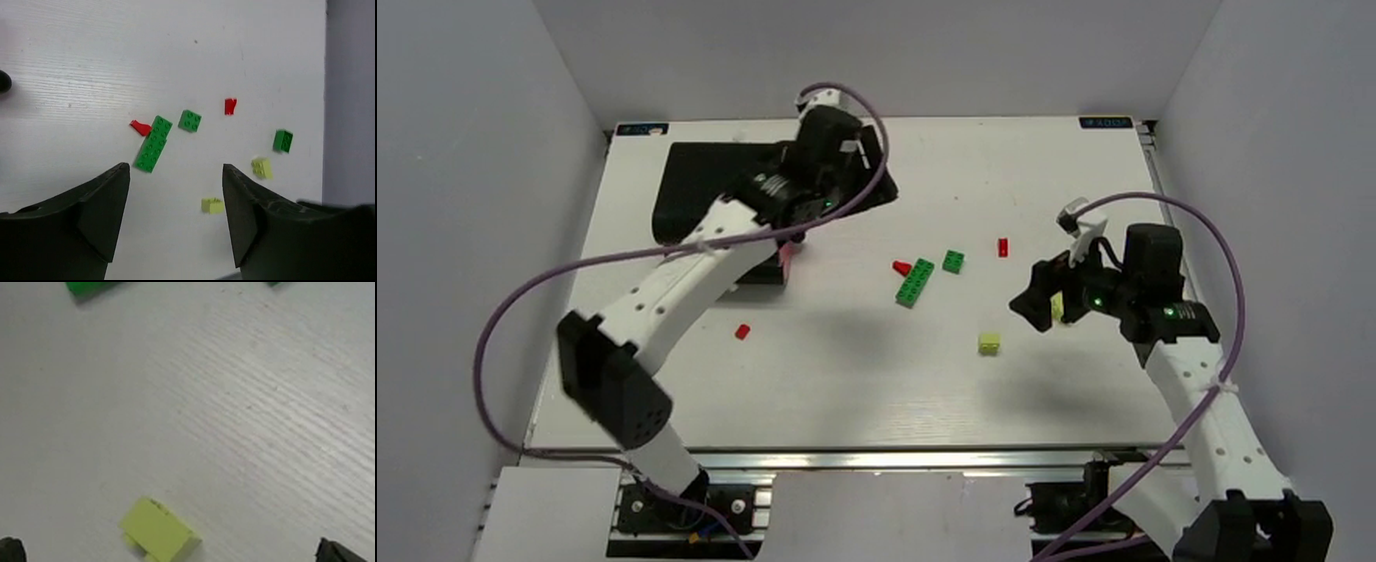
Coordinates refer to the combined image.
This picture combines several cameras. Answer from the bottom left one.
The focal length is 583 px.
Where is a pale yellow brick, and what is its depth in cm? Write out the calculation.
Location: (160, 534)
Edges: (142, 551), (175, 514)
Apparent span = √((175 - 142)² + (551 - 514)²) = 50 px
Physical span ≈ 2.4 cm
Distance from the camera = focal length · physical span / apparent span = 583 · 2.4 / 50 = 28.0 cm
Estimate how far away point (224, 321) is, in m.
0.321
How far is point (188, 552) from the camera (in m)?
0.300
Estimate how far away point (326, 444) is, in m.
0.301
